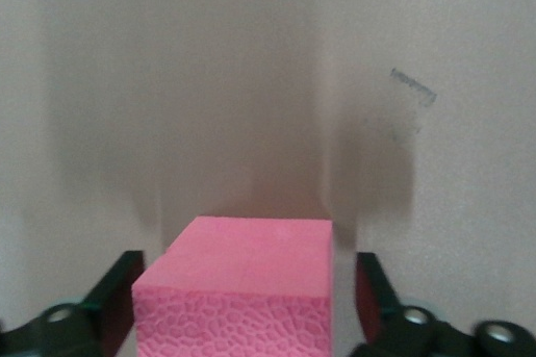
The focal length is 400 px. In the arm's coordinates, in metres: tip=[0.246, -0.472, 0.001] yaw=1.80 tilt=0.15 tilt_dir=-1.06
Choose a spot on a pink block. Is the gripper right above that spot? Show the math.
Pink block: pixel (235, 299)
Spot straight below the gripper: (249, 279)
Offset right in the image ≈ 0.008 m (as if seen from straight overhead; perspective puts the point's pixel left of the landing spot)
Offset up in the image ≈ 0.023 m (as if seen from straight overhead; perspective puts the point's pixel below the landing spot)
Image right, in the arm's axes = (cos(yaw), sin(yaw)) = (cos(1.80), sin(1.80)) = (-0.227, 0.974)
Image up, in the arm's axes = (-sin(yaw), cos(yaw)) = (-0.974, -0.227)
Move = offset right * image right + offset up * image up = 0.008 * (-0.227, 0.974) + 0.023 * (-0.974, -0.227) = (-0.024, 0.003) m
Target = tip + move = (0.246, -0.472) + (-0.024, 0.003) = (0.222, -0.469) m
Distance to move = sqrt((-0.024)^2 + 0.003^2) = 0.024 m
Lined up (within 0.02 m)? 0.024 >= 0.02, so no
